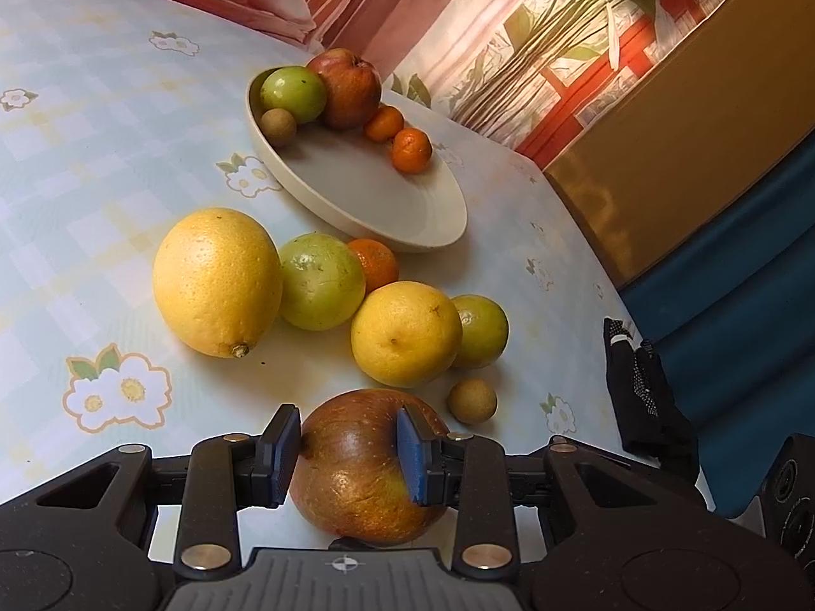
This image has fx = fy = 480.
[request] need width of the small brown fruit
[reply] Something like 2.8 centimetres.
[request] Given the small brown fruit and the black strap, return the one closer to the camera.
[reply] That would be the small brown fruit.
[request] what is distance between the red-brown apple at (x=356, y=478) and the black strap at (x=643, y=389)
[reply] Around 40.2 centimetres, point to point.
